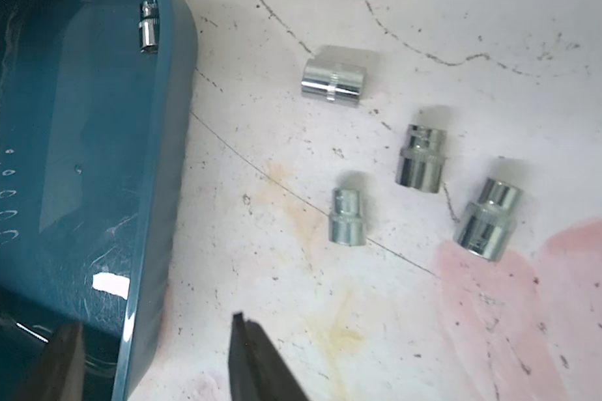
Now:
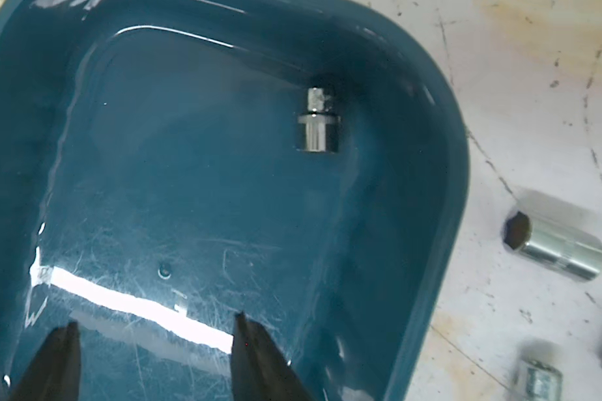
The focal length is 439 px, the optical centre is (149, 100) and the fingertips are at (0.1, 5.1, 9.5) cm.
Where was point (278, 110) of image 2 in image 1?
[129, 24]
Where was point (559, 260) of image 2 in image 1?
[329, 91]
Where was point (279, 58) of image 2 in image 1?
out of view
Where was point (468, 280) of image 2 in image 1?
[289, 131]
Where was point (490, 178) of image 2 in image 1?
[292, 43]
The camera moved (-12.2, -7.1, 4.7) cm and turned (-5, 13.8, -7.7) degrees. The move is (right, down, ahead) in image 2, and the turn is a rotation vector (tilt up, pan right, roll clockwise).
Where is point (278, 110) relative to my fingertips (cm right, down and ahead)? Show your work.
In image 1: (129, 24)
Lens distortion: small
Without the rotation = (129, 24) rotated by (5, -13.8, 7.7) degrees = (32, -30)
Disparity in x = 32 − 278 = -246 px
Pixels from centre = 32 − 149 = -117 px
Depth = (focal length × move right − pixels from centre × move ahead) / disparity = (439 × (-12.2) − (-117) × 4.7) / (-246) = (-5355.8 − (-549.9)) / (-246) = -4805.9 / (-246) = 19.5 cm
Right of the camera = (x − centre x) × depth / focal length = (278 − 149) × 19.5 / 439 = 5.7 cm
Down from the camera = (y − centre y) × depth / focal length = (110 − 100) × 19.5 / 439 = 0.4 cm
Offset = (right, down, depth) − fingertips = (5.7, 0.4, 19.5) − (0.1, 5.1, 9.5) = (5.6, -4.7, 10.0) cm
If I closed now, would that point be between the fingertips? no
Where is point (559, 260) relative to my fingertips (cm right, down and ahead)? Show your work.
In image 1: (329, 91)
Lens distortion: small
Without the rotation = (329, 91) rotated by (5, -13.8, 7.7) degrees = (217, 70)
Disparity in x = 217 − 559 = -342 px
Pixels from centre = 217 − 149 = 68 px
Depth = (focal length × move right − pixels from centre × move ahead) / disparity = (439 × (-12.2) − 68 × 4.7) / (-342) = (-5355.8 − 319.6) / (-342) = -5675.4 / (-342) = 16.6 cm
Right of the camera ≈ 15.5 cm
Down from the camera ≈ 5.7 cm
Offset = (right, down, depth) − fingertips = (15.5, 5.7, 16.6) − (0.1, 5.1, 9.5) = (15.4, 0.6, 7.1) cm
If I closed now, would that point be between the fingertips? no
